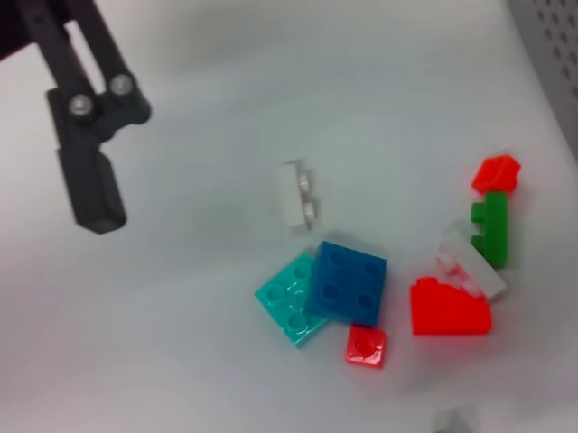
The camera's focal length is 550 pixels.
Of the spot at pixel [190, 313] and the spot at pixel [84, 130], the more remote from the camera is the spot at pixel [190, 313].
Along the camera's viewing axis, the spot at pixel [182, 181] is 29 cm out.
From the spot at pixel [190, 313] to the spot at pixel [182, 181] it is 7 cm.
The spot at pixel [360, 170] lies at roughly 27 cm from the camera.
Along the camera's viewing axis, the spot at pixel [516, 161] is 25 cm out.
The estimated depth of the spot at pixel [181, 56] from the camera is 32 cm.
